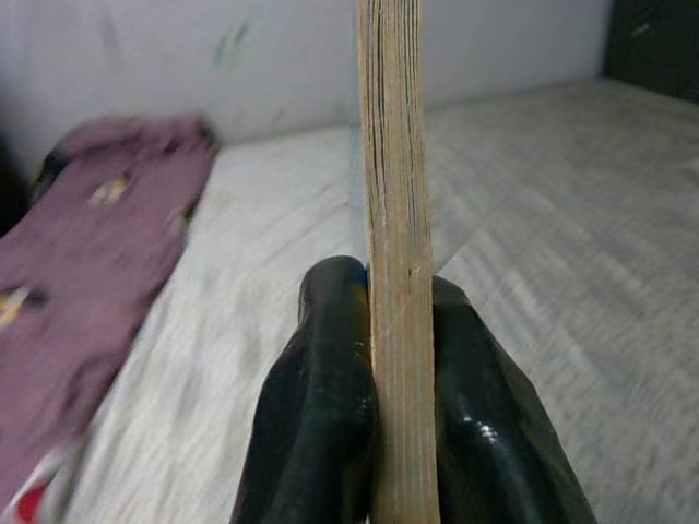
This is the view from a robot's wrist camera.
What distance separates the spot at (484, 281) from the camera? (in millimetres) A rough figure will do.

about 670 mm

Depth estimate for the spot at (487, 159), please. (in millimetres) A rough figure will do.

about 1035 mm

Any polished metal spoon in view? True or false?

false

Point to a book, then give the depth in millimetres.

(395, 218), 73 mm

